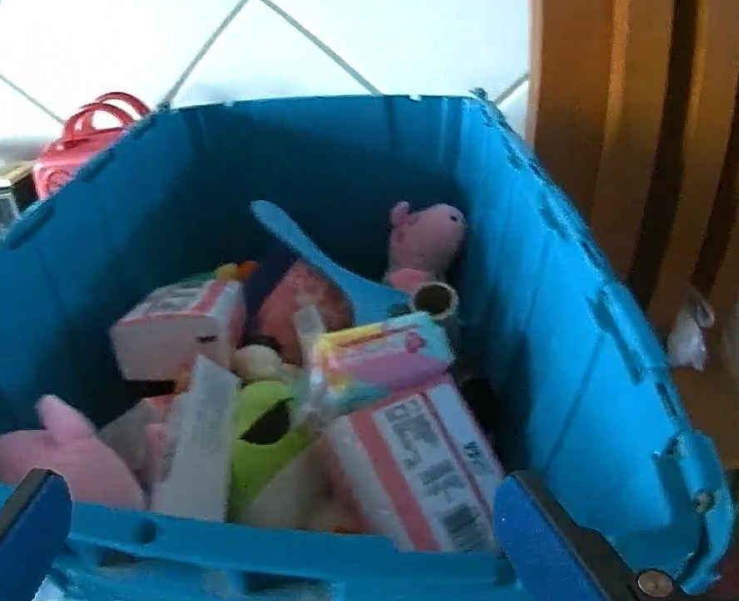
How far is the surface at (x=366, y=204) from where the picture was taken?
From where the picture was taken, the surface at (x=366, y=204) is about 652 mm away.
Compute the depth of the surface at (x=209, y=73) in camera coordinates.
Relative to the camera, the surface at (x=209, y=73) sits at a depth of 787 mm.
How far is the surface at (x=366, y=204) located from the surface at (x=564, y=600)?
From the surface at (x=366, y=204) to the surface at (x=564, y=600) it is 600 mm.
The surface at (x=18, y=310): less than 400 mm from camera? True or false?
true
